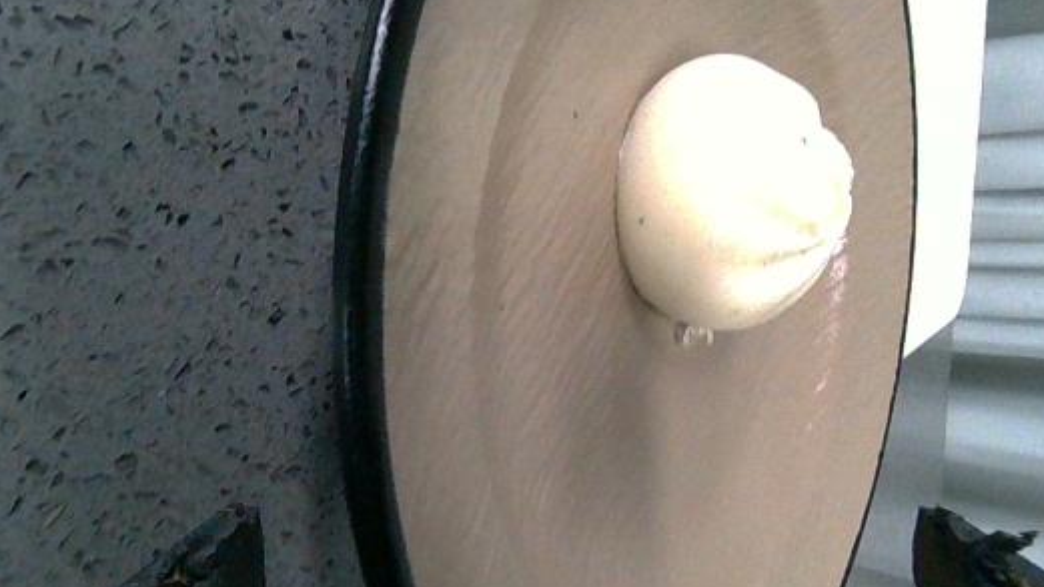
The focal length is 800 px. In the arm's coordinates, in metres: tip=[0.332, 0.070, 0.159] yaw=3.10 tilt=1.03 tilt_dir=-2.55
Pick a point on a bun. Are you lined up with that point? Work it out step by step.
Bun: at (734, 193)
Spot straight below the gripper: (474, 515)
Error right in the picture ≈ 0.056 m
Error up in the picture ≈ 0.052 m
Picture right, in the arm's axes = (cos(yaw), sin(yaw)) = (cos(3.10), sin(3.10)) = (-0.999, 0.042)
Picture up, in the arm's axes = (-sin(yaw), cos(yaw)) = (-0.042, -0.999)
Move = error right × picture right + error up × picture up = 0.056 × (-0.999, 0.042) + 0.052 × (-0.042, -0.999) = (-0.058, -0.050) m
Goal = tip + move = (0.332, 0.070) + (-0.058, -0.050) = (0.274, 0.020) m
Distance to move = √((-0.058)² + (-0.050)²) = 0.077 m
Lined up (within 0.02 m)? 0.077 ≥ 0.02, so no
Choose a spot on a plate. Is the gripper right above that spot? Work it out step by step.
Plate: at (550, 525)
Spot straight below the gripper: (474, 515)
Error right in the picture ≈ 0.040 m
Error up in the picture ≈ -0.010 m
Picture right, in the arm's axes = (cos(yaw), sin(yaw)) = (cos(3.10), sin(3.10)) = (-0.999, 0.042)
Picture up, in the arm's axes = (-sin(yaw), cos(yaw)) = (-0.042, -0.999)
Move = error right × picture right + error up × picture up = 0.040 × (-0.999, 0.042) + (-0.010) × (-0.042, -0.999) = (-0.040, 0.012) m
Goal = tip + move = (0.332, 0.070) + (-0.040, 0.012) = (0.292, 0.082) m
Distance to move = √((-0.040)² + 0.012²) = 0.042 m
Lined up (within 0.02 m)? 0.042 ≥ 0.02, so no
